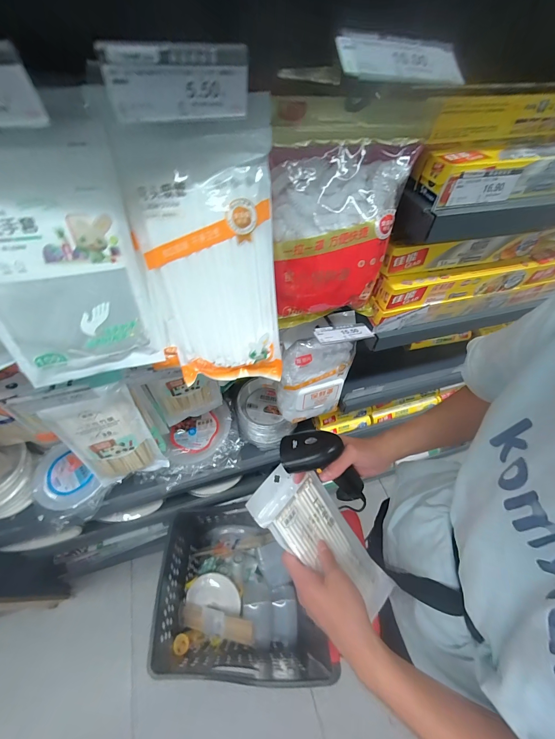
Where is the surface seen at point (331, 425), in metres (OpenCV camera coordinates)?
(0.169, 0.176, 0.918)

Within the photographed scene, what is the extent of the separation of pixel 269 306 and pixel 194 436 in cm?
59.1

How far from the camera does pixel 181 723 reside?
1.059 m

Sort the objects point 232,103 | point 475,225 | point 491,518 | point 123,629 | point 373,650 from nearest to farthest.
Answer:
1. point 232,103
2. point 491,518
3. point 373,650
4. point 475,225
5. point 123,629

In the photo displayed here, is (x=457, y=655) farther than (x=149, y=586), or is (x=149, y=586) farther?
(x=149, y=586)

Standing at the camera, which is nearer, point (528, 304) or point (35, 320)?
point (35, 320)

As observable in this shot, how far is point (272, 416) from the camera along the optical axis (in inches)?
33.85

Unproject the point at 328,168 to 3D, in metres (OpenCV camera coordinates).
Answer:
(0.060, -0.237, 0.345)

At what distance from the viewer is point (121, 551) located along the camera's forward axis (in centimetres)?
115.7

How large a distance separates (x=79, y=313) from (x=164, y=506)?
0.854 metres

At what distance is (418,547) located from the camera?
0.453 meters

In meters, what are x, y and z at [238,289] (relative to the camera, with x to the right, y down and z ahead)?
(-0.048, -0.099, 0.363)

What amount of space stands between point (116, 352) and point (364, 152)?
1.277ft

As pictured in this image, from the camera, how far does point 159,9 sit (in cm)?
42.6

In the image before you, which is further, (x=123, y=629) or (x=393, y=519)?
(x=123, y=629)

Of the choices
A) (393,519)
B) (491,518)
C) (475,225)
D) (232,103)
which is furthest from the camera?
(393,519)

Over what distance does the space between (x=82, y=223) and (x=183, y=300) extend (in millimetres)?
123

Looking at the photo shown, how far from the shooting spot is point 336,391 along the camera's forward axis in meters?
0.664

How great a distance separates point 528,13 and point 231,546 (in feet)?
4.475

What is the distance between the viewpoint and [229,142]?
0.923ft

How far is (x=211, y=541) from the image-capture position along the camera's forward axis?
1.139 metres

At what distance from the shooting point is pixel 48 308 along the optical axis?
0.320 metres
